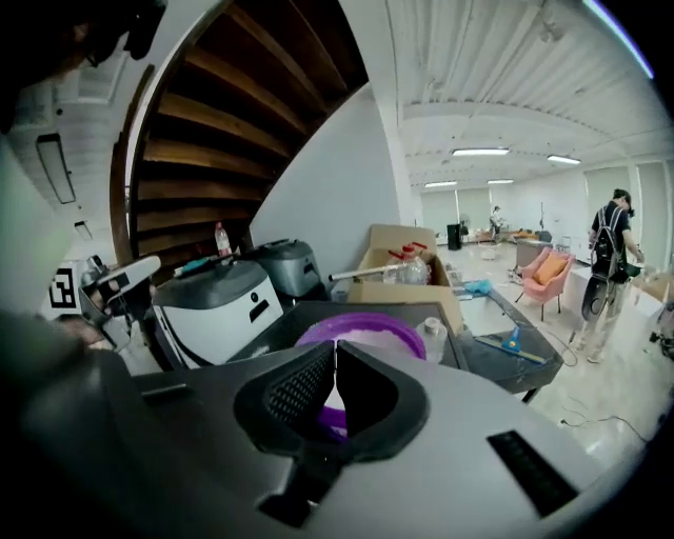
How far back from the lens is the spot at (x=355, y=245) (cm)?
Around 153.7 cm.
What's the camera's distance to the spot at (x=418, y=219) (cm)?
Around 487.0 cm.
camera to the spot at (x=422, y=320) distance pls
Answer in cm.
43.1 cm or so.
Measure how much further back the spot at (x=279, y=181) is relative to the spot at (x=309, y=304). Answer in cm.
My estimate is 80.2 cm.
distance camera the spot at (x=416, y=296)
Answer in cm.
It's about 67.4 cm away.
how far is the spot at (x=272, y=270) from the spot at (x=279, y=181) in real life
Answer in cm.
Somewhere around 97.2 cm.
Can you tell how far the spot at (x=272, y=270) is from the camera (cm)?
I'd estimate 112.3 cm.
